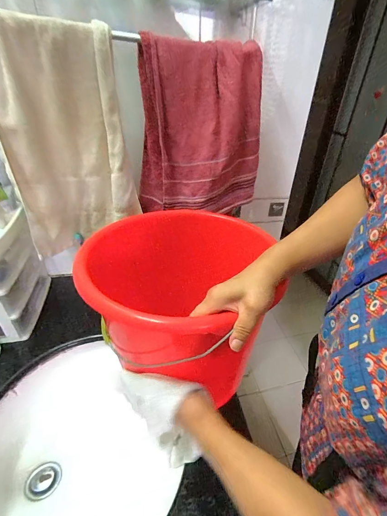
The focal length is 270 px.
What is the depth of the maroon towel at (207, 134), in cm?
58.4
